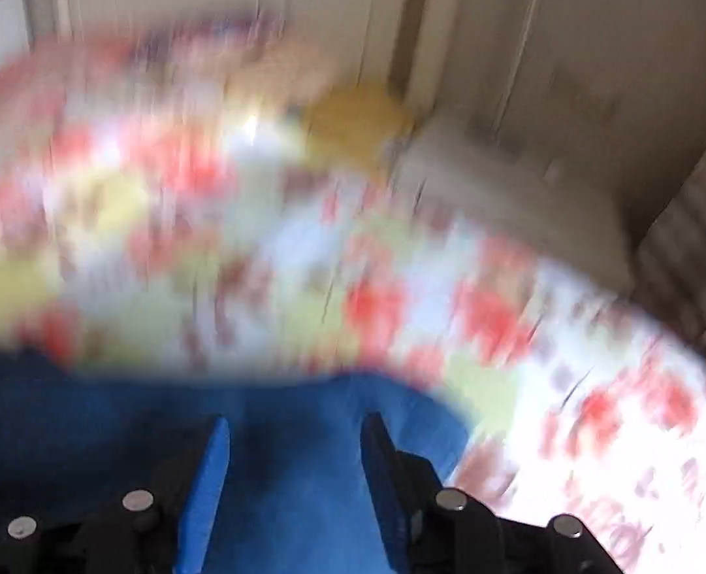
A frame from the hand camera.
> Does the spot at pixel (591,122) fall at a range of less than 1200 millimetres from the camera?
yes
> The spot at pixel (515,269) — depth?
328 millimetres
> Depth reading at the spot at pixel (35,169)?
254 millimetres
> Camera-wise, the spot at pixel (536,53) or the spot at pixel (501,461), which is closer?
the spot at pixel (501,461)
